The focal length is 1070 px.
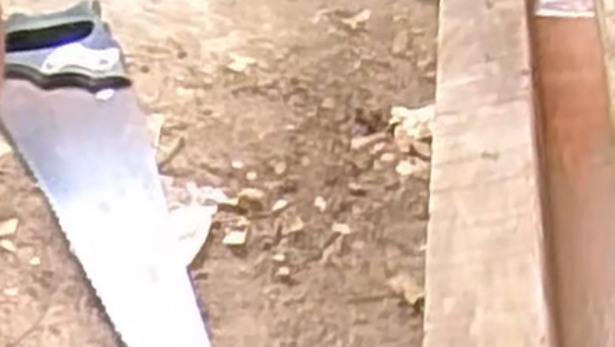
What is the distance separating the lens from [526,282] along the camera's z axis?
57.7 centimetres

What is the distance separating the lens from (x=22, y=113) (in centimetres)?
91.5

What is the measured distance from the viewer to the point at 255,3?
1.037 meters

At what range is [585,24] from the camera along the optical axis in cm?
81.7

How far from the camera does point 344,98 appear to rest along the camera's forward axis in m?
0.887

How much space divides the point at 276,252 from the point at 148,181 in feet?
0.421

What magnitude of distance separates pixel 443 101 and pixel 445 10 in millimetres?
118

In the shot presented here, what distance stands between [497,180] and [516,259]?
0.225 feet

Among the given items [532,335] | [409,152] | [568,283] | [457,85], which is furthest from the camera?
[409,152]

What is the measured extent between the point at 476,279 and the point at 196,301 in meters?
0.209

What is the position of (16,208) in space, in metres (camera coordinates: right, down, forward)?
(-0.218, 0.026, 0.801)

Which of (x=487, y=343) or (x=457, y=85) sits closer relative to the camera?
(x=487, y=343)

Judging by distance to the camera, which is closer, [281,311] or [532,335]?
[532,335]

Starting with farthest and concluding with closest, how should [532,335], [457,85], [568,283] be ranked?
1. [457,85]
2. [568,283]
3. [532,335]

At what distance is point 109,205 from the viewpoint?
781 mm

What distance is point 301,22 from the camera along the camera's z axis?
0.992 m

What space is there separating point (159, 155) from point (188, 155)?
2.3 cm

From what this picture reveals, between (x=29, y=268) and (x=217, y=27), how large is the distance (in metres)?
0.343

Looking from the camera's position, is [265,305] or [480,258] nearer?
[480,258]

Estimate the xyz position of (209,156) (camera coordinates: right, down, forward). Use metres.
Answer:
(-0.077, -0.013, 0.836)

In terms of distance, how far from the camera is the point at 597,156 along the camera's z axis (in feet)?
2.398

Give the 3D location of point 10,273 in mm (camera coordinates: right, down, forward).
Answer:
(-207, 70, 746)

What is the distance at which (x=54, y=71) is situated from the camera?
0.932m
